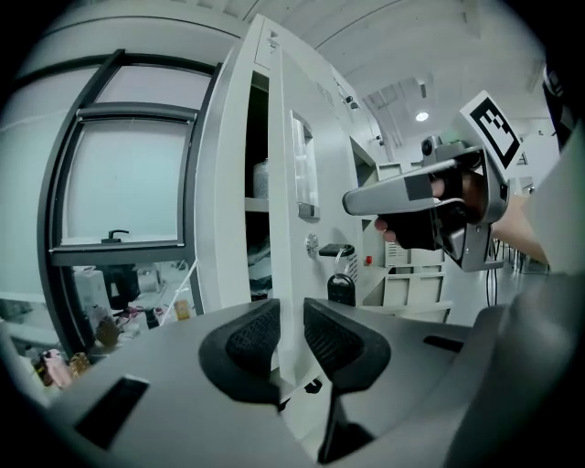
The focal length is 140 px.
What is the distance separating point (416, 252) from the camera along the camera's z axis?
0.44 m

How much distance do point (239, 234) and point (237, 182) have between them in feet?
0.18

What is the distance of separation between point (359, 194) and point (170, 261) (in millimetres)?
935

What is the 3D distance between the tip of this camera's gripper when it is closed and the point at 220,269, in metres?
0.08

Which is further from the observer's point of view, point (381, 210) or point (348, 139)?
point (348, 139)

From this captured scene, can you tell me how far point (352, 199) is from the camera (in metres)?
0.12

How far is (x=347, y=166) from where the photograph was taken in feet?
0.95

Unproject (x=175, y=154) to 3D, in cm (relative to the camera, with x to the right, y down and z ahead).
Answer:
(-69.8, -46.4, 62.3)

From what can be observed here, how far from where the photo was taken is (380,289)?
50.6 cm

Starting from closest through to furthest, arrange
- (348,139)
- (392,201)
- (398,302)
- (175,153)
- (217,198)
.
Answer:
(392,201) < (217,198) < (348,139) < (398,302) < (175,153)

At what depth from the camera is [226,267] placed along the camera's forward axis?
13.1cm

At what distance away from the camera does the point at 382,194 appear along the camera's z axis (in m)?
0.10

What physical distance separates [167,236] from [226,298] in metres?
0.77

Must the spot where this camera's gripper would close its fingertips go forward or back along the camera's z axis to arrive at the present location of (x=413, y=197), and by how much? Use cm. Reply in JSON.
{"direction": "back", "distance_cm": 2.3}

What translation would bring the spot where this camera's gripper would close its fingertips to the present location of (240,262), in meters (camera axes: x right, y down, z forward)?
(-0.060, -0.022, 0.023)

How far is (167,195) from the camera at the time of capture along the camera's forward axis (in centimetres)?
60.8

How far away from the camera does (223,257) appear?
12.9cm

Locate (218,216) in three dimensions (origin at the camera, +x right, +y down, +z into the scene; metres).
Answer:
(-0.070, -0.015, 0.121)

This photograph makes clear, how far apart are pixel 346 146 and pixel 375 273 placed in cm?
43.4

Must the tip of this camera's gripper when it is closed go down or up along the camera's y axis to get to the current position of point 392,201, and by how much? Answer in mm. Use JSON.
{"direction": "up", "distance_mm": 79}

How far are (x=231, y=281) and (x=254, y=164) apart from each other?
279 mm

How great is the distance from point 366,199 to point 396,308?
323 millimetres

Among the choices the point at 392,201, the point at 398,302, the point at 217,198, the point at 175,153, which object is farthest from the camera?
the point at 175,153

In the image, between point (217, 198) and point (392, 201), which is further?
point (217, 198)

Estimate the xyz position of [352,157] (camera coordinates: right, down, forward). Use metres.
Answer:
(0.158, -0.196, 0.323)

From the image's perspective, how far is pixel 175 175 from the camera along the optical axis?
0.63 m

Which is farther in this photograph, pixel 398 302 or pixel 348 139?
pixel 398 302
